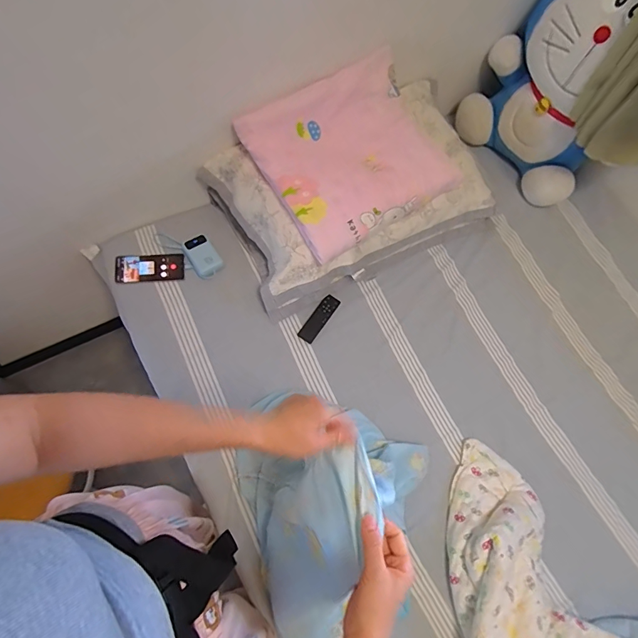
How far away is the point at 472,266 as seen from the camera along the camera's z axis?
3.744 ft

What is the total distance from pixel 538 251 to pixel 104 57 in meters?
1.14

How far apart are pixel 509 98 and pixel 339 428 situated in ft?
3.67

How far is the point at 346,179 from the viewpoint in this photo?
3.008ft

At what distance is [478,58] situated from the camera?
3.599 feet

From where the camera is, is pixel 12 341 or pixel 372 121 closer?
pixel 372 121

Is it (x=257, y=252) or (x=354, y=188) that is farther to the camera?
(x=257, y=252)

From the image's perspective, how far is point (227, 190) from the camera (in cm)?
98.3

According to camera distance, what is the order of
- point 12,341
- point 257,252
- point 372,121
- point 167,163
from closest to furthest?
point 167,163 → point 372,121 → point 257,252 → point 12,341

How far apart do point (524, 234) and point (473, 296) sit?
299mm

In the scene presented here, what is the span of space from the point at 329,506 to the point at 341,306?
0.61m

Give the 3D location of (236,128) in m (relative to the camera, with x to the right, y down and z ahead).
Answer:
(-0.177, -0.411, 0.890)

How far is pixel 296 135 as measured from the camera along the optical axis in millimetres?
920

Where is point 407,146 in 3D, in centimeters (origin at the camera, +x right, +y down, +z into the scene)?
(20.1, -39.5, 94.6)

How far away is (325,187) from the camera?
901 mm

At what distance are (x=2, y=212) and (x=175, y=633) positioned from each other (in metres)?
0.75

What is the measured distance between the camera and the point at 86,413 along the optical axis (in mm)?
386

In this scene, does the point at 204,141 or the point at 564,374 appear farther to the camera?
the point at 564,374

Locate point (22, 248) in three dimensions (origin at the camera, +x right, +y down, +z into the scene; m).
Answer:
(-0.632, -0.150, 0.880)

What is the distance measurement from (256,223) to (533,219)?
807 mm

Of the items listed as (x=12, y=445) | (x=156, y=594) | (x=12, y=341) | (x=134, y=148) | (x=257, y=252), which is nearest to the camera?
(x=12, y=445)

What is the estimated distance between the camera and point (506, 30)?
106.3cm

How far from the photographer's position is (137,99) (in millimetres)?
638
